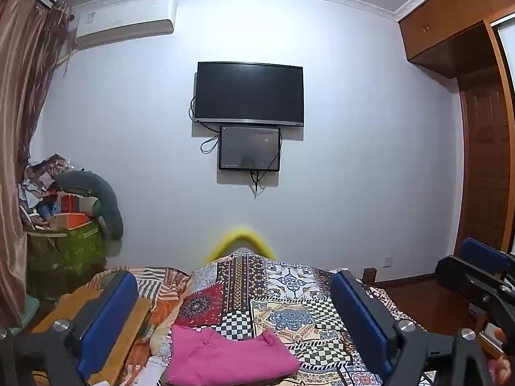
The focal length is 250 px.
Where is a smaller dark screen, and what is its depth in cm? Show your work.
Position in the image: (250, 147)
Edge pixels: (217, 148), (280, 151)
Size in pixels = sqrt((280 - 217)**2 + (151 - 148)**2) = 63 px
Real size ~ 40.4 cm
Distance from the camera = focal length * real size / size in pixels = 250 * 40.4 / 63 = 160.3 cm
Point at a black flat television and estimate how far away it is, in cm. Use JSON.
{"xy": [249, 93], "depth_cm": 153.0}
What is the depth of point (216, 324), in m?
0.664
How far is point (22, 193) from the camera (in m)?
1.269
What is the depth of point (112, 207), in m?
1.585
